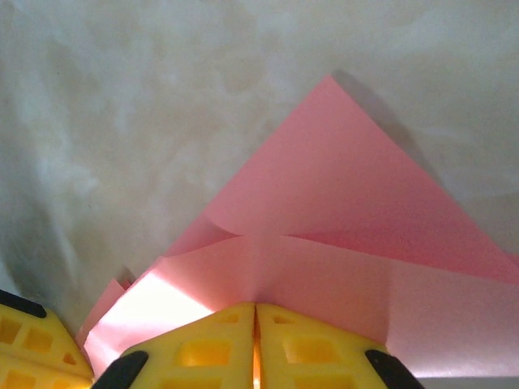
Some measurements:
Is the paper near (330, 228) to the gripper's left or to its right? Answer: Right.
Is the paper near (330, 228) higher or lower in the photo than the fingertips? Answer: Higher.
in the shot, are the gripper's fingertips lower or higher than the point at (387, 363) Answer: Higher.
